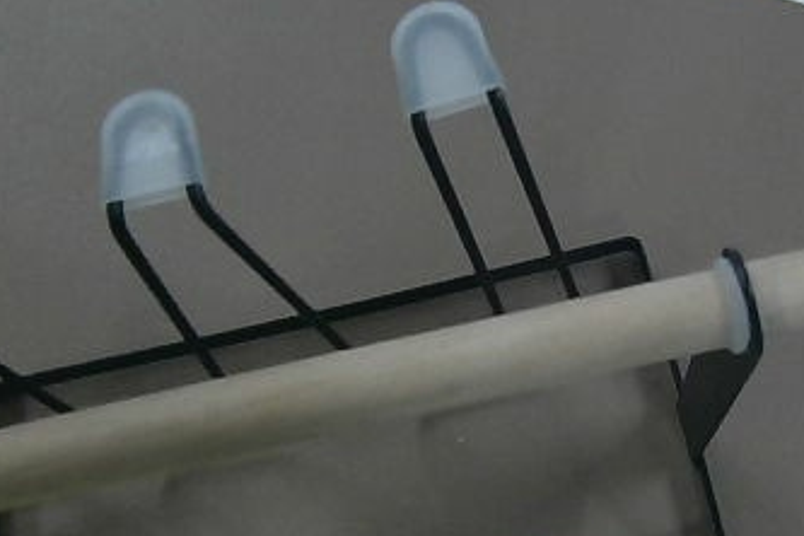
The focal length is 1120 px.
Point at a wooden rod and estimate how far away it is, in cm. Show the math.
Pixel: (242, 416)
Edge pixels: (245, 375), (263, 452)
Size in the image = √((263 - 245)² + (452 - 375)²) = 79 px
True size ≈ 1.4 cm
Depth = focal length · true size / size in the image = 1120 · 1.4 / 79 = 19.8 cm
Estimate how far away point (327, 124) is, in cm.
39.6
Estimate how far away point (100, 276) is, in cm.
38.6
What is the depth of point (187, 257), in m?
0.386
